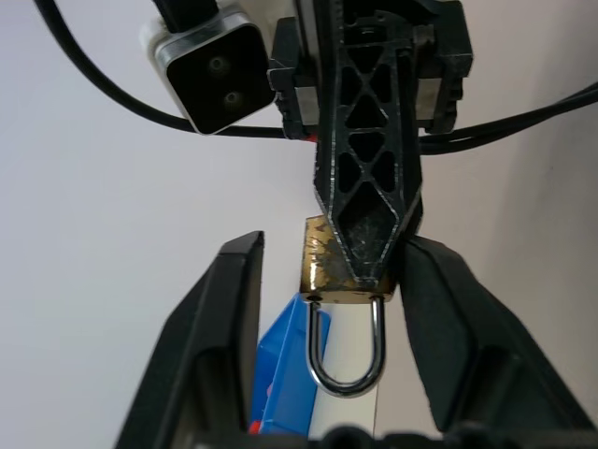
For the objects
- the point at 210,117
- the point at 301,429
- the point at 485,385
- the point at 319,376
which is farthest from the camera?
the point at 301,429

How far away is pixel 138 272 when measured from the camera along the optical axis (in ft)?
2.151

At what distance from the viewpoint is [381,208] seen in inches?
3.45

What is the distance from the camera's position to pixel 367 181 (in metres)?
0.087

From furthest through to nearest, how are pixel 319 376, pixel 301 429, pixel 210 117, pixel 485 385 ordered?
pixel 301 429 → pixel 210 117 → pixel 319 376 → pixel 485 385

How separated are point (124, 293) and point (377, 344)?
2.114ft

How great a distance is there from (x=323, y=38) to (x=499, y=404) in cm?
9.4

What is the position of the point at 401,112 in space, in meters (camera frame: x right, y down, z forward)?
(0.026, -0.028, 0.093)

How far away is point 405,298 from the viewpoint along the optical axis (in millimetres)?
90

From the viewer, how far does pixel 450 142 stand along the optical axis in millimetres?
149

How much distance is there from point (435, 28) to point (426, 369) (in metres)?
0.097

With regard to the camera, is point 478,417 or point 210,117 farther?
point 210,117

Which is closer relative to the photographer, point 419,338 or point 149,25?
point 419,338

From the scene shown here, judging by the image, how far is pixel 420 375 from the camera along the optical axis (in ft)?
0.266

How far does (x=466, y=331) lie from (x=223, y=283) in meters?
0.045

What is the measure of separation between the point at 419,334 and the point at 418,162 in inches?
1.60

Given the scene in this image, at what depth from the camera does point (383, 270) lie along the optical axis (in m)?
0.087

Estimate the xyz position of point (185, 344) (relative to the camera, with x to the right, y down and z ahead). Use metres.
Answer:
(-0.019, 0.021, 0.063)

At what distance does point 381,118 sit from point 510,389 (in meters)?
0.066

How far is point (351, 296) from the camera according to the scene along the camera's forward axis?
94 mm

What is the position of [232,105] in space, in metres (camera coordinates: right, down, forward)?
(-0.028, -0.051, 0.158)

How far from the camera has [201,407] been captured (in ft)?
0.209

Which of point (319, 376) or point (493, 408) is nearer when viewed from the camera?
point (493, 408)
